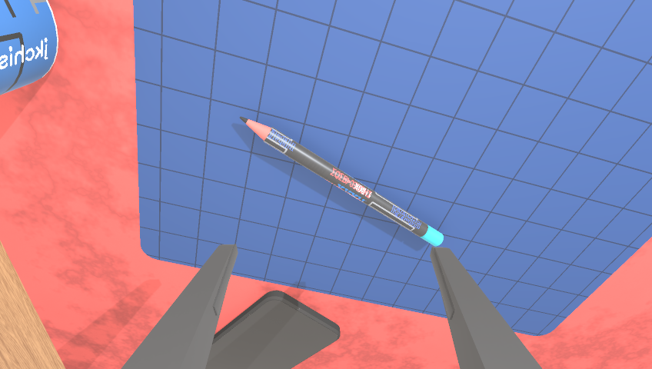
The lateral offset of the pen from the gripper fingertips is 0.5 centimeters right.
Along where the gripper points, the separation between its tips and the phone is 4.1 centimeters.
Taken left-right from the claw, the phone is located 4.6 centimeters left.
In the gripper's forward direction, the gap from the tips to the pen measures 4.6 centimeters.
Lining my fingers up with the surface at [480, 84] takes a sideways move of 6.9 centimeters right.
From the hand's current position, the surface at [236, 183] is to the left.
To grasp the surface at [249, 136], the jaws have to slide left.
